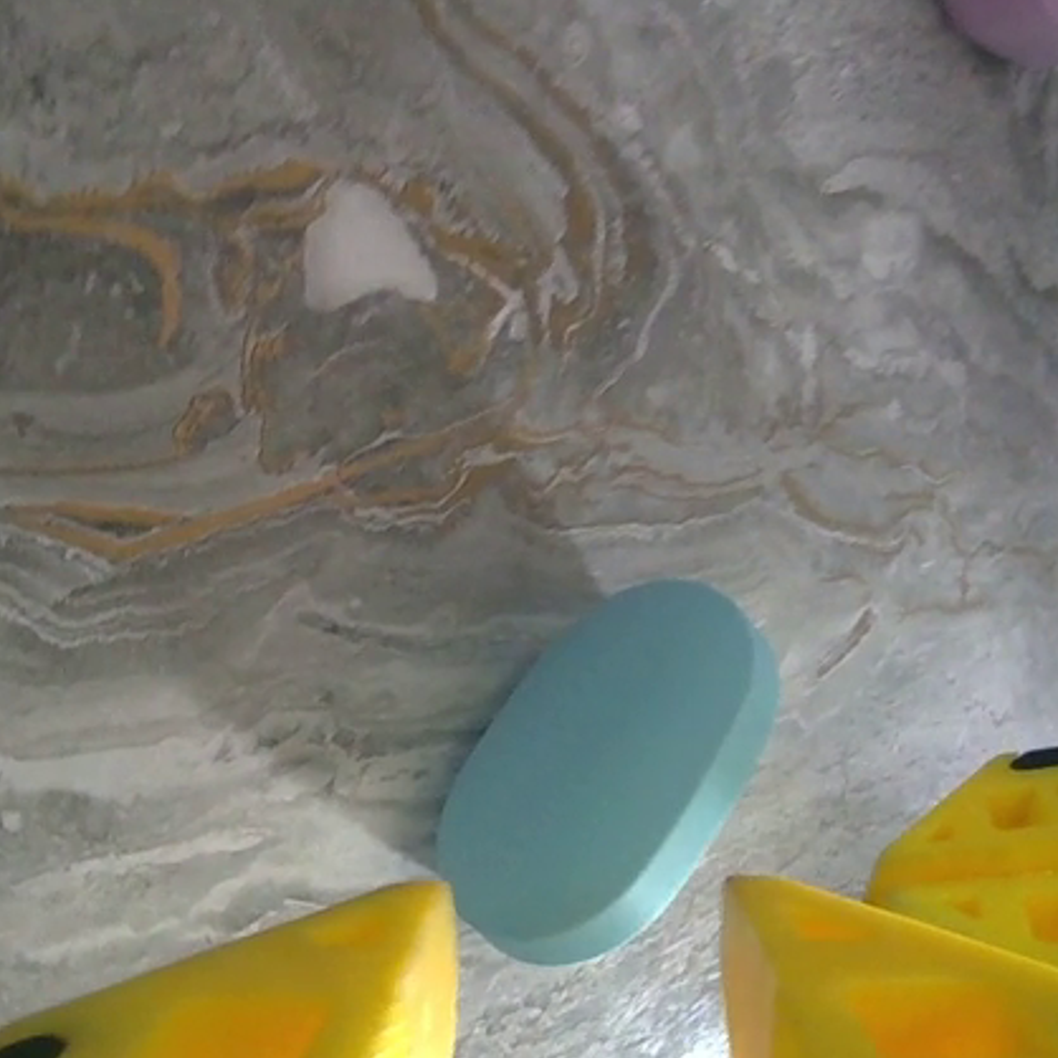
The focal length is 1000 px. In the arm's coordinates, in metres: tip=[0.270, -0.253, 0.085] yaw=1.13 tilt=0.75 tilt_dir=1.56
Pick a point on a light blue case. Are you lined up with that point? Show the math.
Light blue case: pixel (593, 796)
Going straight down, the gripper lands at: (274, 740)
Error right in the image ~ 0.029 m
Error up in the image ~ -0.004 m
Image right, in the arm's axes = (cos(yaw), sin(yaw)) = (cos(1.13), sin(1.13)) = (0.427, 0.904)
Image up, in the arm's axes = (-sin(yaw), cos(yaw)) = (-0.904, 0.427)
Move = error right * image right + error up * image up = 0.029 * (0.427, 0.904) + (-0.004) * (-0.904, 0.427) = (0.016, 0.025) m
Goal = tip + move = (0.270, -0.253) + (0.016, 0.025) = (0.286, -0.228) m
Distance to move = sqrt(0.016**2 + 0.025**2) = 0.030 m
Lined up (within 0.02 m)? 0.030 >= 0.02, so no
